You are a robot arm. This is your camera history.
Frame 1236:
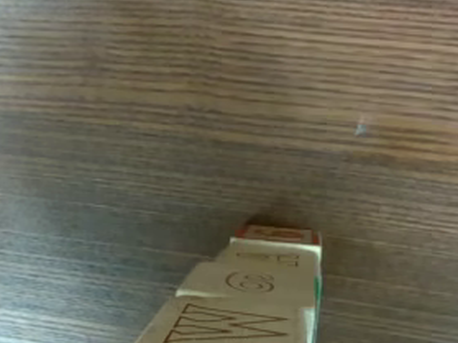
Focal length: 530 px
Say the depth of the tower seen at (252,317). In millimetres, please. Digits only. 102
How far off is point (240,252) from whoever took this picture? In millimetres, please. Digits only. 160
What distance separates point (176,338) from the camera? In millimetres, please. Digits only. 89
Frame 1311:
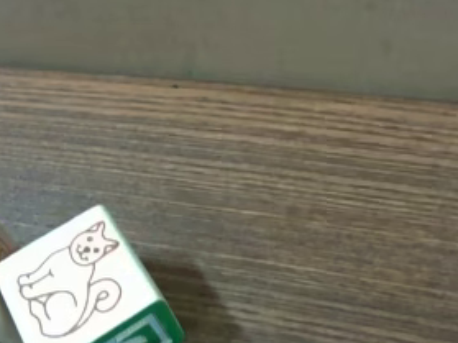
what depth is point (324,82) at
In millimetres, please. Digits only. 187
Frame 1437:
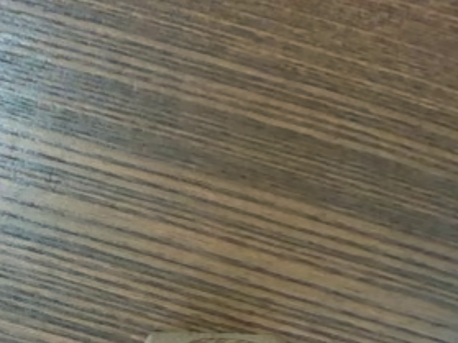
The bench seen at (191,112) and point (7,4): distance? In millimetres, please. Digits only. 47
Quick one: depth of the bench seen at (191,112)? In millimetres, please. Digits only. 118
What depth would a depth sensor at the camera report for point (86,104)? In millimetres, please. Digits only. 118
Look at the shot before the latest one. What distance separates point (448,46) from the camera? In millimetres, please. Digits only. 163
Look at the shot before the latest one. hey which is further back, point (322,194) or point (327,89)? point (327,89)
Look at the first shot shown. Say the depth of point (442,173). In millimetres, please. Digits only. 192
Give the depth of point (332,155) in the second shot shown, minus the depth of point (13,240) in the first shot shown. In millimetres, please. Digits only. -47
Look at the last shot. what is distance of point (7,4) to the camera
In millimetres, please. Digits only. 119
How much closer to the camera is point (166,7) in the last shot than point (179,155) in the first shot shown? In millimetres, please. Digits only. 86
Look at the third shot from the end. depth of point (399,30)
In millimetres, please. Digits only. 191
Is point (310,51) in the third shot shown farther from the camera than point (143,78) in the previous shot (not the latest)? No
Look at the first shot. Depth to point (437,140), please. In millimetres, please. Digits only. 191
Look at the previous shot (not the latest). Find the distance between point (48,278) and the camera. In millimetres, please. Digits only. 121
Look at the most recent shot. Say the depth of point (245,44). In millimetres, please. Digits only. 120
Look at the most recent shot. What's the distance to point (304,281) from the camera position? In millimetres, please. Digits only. 116
